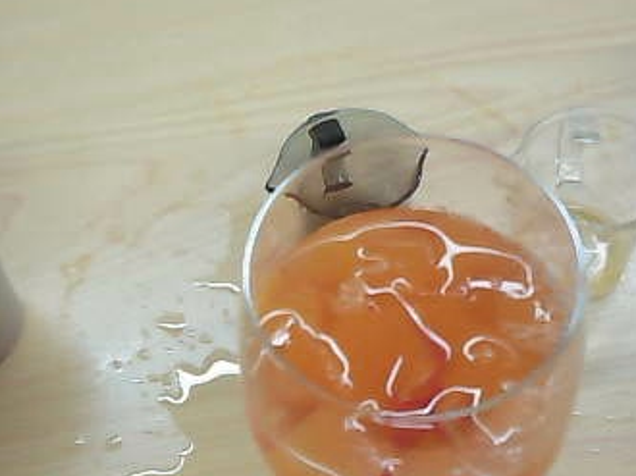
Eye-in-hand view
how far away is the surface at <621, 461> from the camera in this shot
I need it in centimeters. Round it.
35 cm.

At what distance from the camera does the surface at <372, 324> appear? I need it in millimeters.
198 mm.

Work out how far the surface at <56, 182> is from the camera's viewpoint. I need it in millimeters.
443 mm.

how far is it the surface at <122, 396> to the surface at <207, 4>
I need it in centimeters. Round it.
24 cm.

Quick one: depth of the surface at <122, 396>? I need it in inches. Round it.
15 in.

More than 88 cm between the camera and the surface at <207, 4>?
No.

